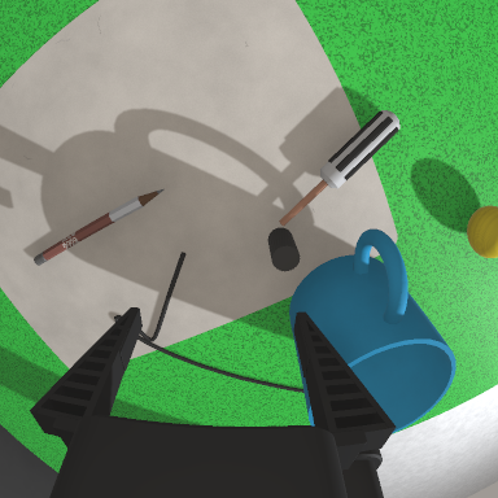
Question: What left-right shift would put the TCP in line with the cap? No need to be exact.
Answer: 4 cm to the right

Question: Lateral shift needed to align the end effector with the ball? No need to be exact.
Answer: 19 cm to the right

Question: In this image, how far are the gripper's fingertips from the screwdriver? No need to be exact.
Answer: 12 cm

Question: depth from camera for the ball
No need to be exact.
Answer: 17 cm

Question: How far left or right should I steer the arm to line up with the mug? No need to be exact.
Answer: 8 cm to the right

Question: End effector frame, image vertical: up or down toward the pencil?
Answer: up

